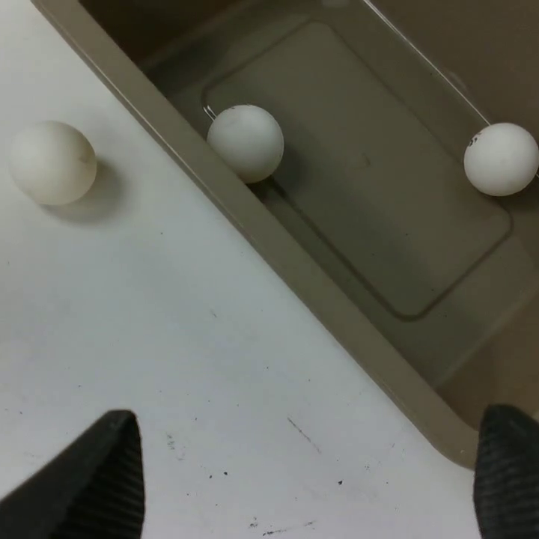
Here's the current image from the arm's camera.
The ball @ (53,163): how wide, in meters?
0.039 meters
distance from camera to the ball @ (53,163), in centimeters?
31.2 centimeters
